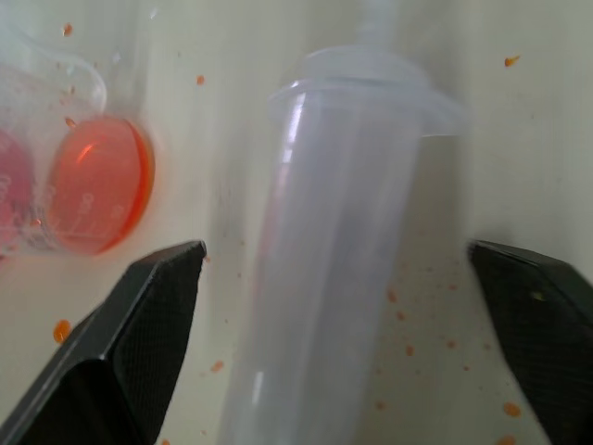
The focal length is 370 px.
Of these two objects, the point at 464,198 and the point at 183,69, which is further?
the point at 183,69

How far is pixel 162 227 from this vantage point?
0.478 feet

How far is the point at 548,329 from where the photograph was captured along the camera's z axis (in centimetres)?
7.0

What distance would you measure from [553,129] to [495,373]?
0.217 feet

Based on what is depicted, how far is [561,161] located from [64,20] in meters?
0.224

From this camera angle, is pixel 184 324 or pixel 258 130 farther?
pixel 258 130

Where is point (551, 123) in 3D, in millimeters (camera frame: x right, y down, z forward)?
(71, -27, 98)

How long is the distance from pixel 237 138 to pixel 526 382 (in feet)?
0.371

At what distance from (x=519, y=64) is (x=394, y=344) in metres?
0.086

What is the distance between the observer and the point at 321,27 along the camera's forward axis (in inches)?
4.91

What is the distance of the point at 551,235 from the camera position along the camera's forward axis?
0.094 meters

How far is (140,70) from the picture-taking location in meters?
0.160

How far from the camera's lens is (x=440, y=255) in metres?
0.100

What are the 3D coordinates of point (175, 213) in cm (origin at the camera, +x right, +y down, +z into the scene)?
(-4.6, -0.3, 14.3)

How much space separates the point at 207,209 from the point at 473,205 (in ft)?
0.295

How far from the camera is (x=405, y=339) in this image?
0.315 feet

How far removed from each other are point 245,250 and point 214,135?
47 mm

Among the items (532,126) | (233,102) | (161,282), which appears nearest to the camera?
(161,282)

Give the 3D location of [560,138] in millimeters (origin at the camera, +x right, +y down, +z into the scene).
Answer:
(72, -22, 97)

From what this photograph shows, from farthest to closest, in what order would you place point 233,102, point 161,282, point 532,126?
point 233,102
point 532,126
point 161,282

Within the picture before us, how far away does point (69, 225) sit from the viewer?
0.436ft

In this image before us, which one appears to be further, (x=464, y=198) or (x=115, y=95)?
(x=115, y=95)

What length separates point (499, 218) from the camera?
98 mm
